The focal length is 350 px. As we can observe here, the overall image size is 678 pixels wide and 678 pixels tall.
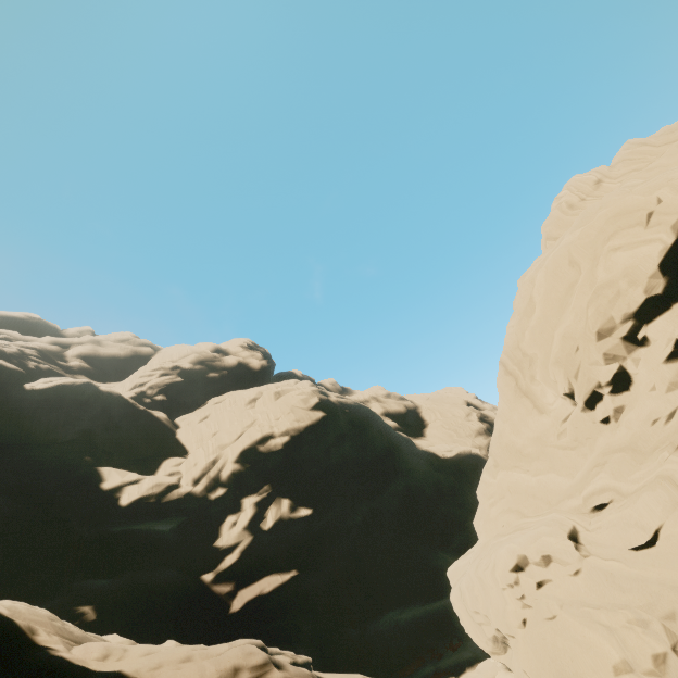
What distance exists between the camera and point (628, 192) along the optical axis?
20.8 meters

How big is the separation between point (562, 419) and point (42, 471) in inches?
2012

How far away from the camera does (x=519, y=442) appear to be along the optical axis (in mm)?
22888

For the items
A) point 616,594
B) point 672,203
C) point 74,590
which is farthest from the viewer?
point 74,590

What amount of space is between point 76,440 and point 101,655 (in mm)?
49500

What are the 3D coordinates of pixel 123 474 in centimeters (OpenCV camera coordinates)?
(-2624, 1650, 4207)

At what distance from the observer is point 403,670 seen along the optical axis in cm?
3605

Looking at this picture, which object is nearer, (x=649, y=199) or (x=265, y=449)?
(x=649, y=199)

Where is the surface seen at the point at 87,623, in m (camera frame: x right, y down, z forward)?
(-19.14, 21.64, 26.35)

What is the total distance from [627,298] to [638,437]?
670 centimetres

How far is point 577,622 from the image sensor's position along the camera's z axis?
47.2 feet

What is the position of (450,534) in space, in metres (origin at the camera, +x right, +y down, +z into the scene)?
(16.31, 28.70, 51.34)

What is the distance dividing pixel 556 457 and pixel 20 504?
47.6 meters

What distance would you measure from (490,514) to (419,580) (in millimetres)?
25215

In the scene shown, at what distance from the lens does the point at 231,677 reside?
24.5ft

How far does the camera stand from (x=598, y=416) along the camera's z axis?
61.3 ft

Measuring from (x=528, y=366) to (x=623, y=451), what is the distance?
7731 mm

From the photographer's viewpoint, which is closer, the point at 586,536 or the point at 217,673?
the point at 217,673

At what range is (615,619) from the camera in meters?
13.4

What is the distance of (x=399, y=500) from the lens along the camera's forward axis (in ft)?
174

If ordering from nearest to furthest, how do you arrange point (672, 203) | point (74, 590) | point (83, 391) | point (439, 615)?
point (672, 203) → point (74, 590) → point (439, 615) → point (83, 391)

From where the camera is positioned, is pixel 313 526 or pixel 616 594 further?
pixel 313 526

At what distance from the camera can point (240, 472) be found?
42.9 m
